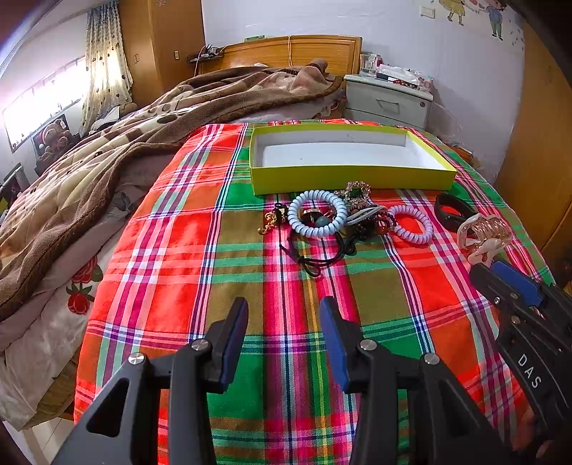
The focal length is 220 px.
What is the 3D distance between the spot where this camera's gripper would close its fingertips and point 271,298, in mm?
28

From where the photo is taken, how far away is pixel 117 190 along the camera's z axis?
0.36m

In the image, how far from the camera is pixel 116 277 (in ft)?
0.55

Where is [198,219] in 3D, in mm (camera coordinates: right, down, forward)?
(-87, -27, 214)

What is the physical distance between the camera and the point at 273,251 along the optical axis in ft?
0.61

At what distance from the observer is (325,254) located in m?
0.18

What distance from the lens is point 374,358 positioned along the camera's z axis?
0.07m

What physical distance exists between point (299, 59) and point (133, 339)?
1619 millimetres

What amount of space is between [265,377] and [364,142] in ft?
1.23

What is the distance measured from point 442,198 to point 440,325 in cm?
17.1

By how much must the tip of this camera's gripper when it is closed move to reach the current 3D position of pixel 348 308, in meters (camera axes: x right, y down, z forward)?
(0.047, 0.010, 0.017)

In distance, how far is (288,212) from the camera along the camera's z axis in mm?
199

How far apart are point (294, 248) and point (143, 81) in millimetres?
2387

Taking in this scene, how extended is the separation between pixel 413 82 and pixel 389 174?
3.207 feet

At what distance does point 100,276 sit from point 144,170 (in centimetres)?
25.1

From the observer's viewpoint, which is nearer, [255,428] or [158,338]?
[255,428]

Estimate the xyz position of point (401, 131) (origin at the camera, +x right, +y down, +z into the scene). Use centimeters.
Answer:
(21.7, -21.0, 32.1)

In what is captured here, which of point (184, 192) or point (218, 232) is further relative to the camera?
point (184, 192)

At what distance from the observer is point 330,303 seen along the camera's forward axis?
0.11 meters

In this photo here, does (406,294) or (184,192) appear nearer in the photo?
(406,294)

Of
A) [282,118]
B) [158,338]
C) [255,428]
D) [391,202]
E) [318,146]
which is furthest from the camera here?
[282,118]

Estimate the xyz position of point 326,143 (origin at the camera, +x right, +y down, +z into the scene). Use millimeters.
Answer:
(72, -167, 330)

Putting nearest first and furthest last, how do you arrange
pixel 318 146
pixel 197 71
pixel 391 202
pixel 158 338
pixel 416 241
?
pixel 158 338 → pixel 416 241 → pixel 391 202 → pixel 318 146 → pixel 197 71

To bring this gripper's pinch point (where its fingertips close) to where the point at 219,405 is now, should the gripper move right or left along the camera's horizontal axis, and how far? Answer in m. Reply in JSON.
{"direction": "left", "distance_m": 0.038}

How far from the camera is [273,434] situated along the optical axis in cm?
9.3

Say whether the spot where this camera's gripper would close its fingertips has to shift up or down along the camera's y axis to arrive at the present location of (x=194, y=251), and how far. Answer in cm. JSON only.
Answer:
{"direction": "up", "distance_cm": 2.9}

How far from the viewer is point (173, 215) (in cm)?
22.2
